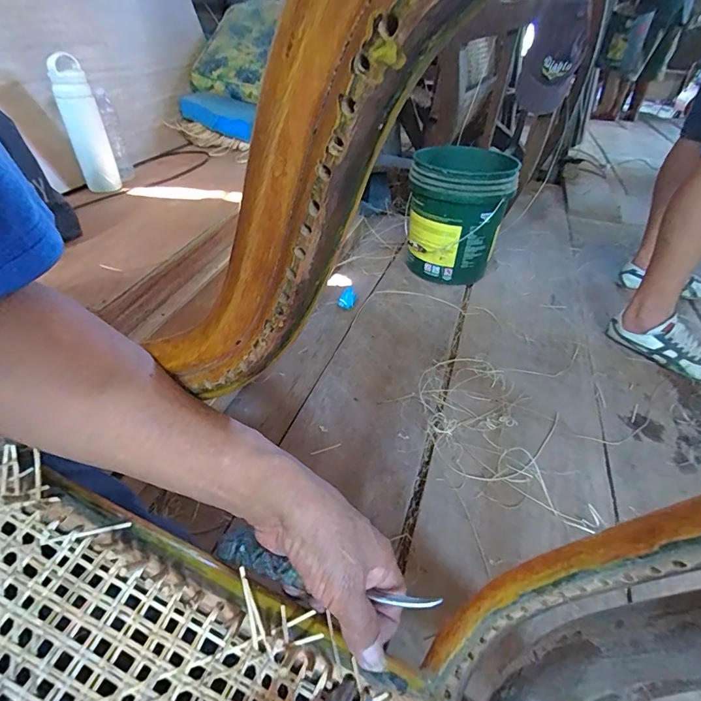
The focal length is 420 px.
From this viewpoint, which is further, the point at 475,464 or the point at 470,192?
the point at 470,192

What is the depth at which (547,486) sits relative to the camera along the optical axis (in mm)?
707

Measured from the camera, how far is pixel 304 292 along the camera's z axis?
0.667ft

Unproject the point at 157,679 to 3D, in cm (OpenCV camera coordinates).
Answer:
(-10.8, 18.5, 23.4)

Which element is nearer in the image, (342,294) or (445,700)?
(445,700)

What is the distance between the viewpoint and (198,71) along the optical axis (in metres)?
1.210

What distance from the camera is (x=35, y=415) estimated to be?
0.761 feet

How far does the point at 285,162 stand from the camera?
0.535 ft

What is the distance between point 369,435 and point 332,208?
2.219 ft

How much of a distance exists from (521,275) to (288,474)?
1249 millimetres

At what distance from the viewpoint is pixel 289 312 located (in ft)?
0.699

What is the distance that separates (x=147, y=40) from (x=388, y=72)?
1313mm

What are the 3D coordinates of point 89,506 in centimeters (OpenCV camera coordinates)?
(-17.3, 10.4, 27.8)

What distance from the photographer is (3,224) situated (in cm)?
21.8

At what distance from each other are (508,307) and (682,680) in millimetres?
1083

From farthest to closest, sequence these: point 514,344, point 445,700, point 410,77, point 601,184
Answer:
point 601,184 → point 514,344 → point 445,700 → point 410,77

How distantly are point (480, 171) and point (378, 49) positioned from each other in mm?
1041

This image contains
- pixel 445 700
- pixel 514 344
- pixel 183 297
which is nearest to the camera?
pixel 445 700

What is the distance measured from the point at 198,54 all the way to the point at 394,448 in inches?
49.25

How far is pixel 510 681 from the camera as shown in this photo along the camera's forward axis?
0.247 metres

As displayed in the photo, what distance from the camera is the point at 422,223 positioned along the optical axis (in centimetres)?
120.0

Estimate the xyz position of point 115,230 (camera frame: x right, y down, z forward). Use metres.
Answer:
(-0.422, -0.215, 0.749)

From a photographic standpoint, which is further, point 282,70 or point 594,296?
point 594,296
